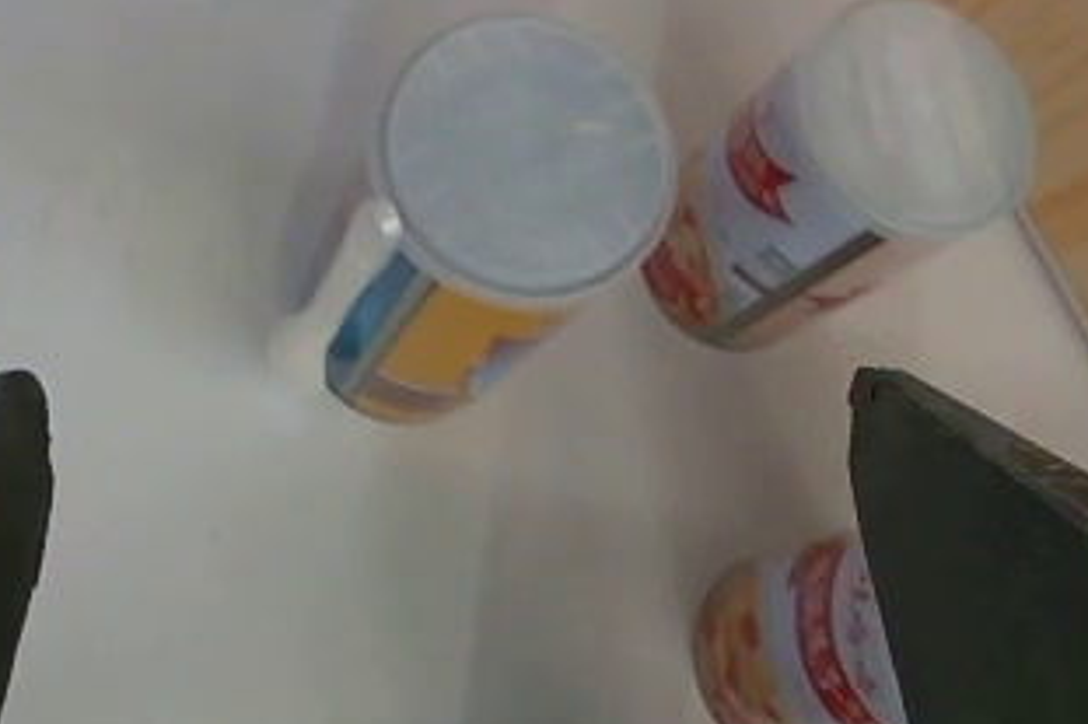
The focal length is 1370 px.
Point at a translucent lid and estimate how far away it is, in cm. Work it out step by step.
Position in the image: (519, 152)
Edges: (460, 26), (589, 285)
Apparent size = √((589 - 460)² + (285 - 26)²) = 289 px
Actual size ≈ 6.2 cm
Distance = focal length · actual size / apparent size = 1370 · 6.2 / 289 = 29.4 cm
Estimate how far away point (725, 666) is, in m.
0.383
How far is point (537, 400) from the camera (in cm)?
42.1
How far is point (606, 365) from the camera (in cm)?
43.0
